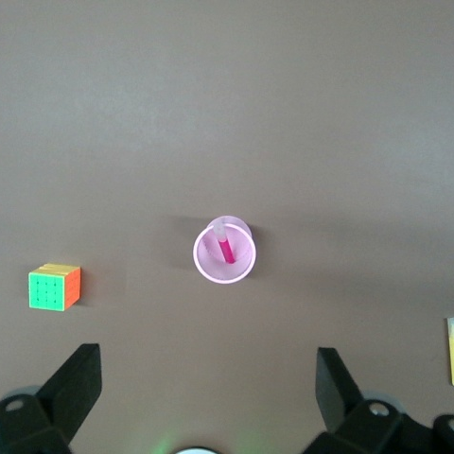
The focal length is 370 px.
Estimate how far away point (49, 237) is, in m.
0.633
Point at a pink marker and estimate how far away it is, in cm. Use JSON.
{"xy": [219, 227], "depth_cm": 52.2}
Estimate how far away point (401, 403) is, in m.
0.663
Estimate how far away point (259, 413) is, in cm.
67.8
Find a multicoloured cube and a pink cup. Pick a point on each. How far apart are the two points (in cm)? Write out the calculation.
Multicoloured cube: at (53, 283), depth ≈ 58.7 cm
Pink cup: at (208, 259), depth ≈ 59.1 cm
Gap across the image ≈ 25.2 cm
Depth gap = 59.1 − 58.7 = 0.4 cm
Distance = √(gap across the image² + depth gap²) = √(25.2² + 0.4²) = 25.2 cm
